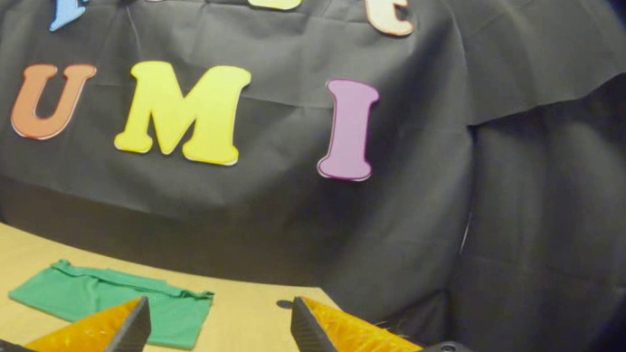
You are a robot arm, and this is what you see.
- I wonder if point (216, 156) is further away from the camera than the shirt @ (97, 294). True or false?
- True
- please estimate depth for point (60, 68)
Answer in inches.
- I'd say 23.9 inches.
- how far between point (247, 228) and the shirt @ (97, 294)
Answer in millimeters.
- ~424 millimeters
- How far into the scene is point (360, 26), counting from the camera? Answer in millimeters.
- That's 874 millimeters.
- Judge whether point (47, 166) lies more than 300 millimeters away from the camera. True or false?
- True
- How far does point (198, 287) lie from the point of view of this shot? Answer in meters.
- It's 0.636 meters away.
